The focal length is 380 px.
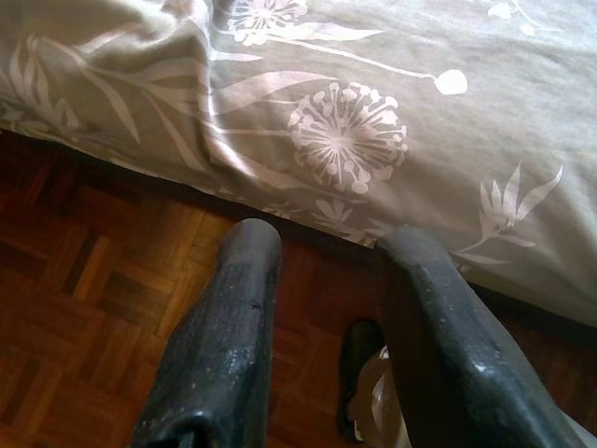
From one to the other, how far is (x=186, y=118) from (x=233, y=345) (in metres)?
0.236

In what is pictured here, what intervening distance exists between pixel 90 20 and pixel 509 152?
0.304m

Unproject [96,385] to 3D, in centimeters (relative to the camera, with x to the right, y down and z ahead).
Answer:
(-37.1, 29.4, 68.5)

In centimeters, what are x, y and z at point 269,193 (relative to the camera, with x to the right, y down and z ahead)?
(-2.3, -2.4, 28.3)

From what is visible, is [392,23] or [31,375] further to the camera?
[31,375]

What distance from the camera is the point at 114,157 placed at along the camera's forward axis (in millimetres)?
306

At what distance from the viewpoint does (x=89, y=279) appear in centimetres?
71.9

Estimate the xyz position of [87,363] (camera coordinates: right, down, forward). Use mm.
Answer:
(-394, 257, 695)

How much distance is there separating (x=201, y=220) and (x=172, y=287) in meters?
0.136

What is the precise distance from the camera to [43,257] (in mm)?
741

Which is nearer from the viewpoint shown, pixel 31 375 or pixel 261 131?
pixel 261 131

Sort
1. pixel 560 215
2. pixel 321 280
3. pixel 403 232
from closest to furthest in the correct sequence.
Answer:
1. pixel 403 232
2. pixel 560 215
3. pixel 321 280

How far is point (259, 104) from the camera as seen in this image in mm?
261

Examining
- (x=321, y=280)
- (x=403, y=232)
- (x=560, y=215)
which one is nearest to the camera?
(x=403, y=232)

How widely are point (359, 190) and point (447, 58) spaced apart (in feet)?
0.358

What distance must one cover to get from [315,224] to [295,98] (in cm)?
9.7

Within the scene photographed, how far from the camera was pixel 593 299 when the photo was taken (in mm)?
262

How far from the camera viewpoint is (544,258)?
0.835 ft

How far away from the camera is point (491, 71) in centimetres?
25.4

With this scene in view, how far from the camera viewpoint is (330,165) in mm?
263

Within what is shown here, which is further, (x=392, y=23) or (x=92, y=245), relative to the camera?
(x=92, y=245)

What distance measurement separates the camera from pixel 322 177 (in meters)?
0.267
